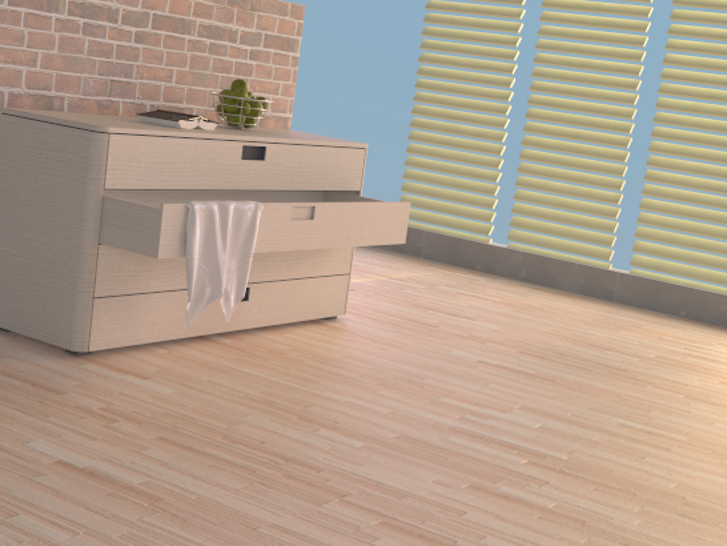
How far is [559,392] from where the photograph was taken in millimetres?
3454

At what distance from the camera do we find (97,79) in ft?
11.9

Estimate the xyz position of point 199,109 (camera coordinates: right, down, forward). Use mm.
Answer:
(-542, -542, 3993)

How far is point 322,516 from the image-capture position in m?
2.26

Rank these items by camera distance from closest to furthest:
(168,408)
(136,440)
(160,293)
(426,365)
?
(136,440) < (168,408) < (160,293) < (426,365)

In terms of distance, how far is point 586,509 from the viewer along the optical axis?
2.46 meters

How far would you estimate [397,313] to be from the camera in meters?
4.35

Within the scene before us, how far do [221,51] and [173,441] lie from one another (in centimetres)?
180

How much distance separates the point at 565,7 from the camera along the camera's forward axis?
17.5ft

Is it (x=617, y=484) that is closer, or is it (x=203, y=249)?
(x=617, y=484)

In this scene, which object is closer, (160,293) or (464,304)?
(160,293)

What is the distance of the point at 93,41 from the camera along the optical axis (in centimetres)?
359

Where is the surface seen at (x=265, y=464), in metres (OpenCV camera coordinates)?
(-0.20, 0.40, 2.52)

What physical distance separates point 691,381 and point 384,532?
1.91 m

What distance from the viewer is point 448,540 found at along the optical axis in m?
2.21

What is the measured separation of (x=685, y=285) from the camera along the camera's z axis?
507 cm

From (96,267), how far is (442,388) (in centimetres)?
99

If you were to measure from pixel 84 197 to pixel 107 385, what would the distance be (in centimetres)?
50

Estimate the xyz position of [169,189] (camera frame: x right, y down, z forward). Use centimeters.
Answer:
(-53, -23, 333)

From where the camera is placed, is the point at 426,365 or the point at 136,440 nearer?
the point at 136,440

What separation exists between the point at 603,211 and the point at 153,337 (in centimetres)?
258

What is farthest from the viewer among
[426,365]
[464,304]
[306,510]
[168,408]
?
[464,304]

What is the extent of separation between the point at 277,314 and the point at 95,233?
82 centimetres
